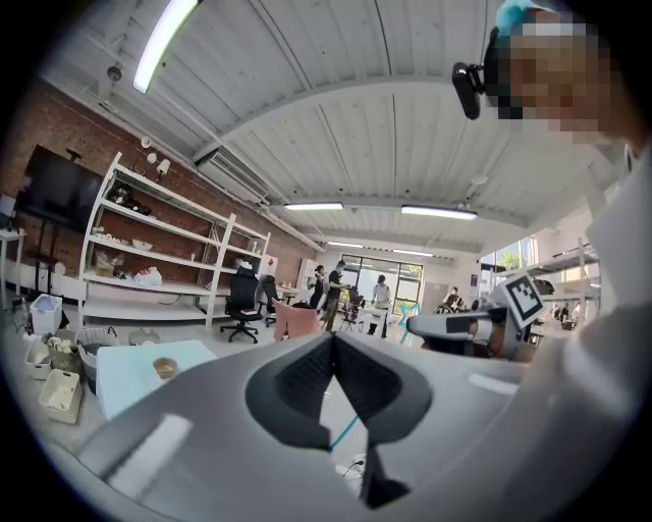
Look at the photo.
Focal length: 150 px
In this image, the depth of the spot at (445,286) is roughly 424.9 centimetres.
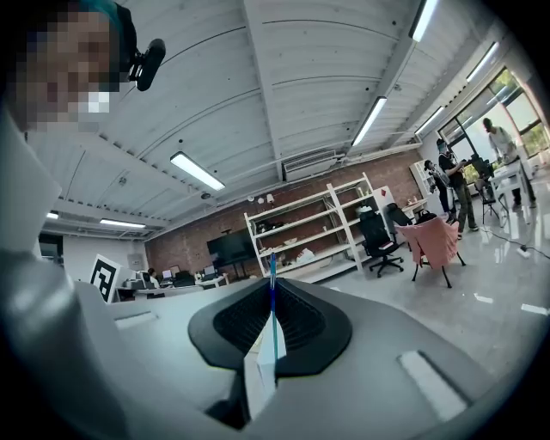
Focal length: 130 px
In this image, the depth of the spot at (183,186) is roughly 231.5 centimetres.
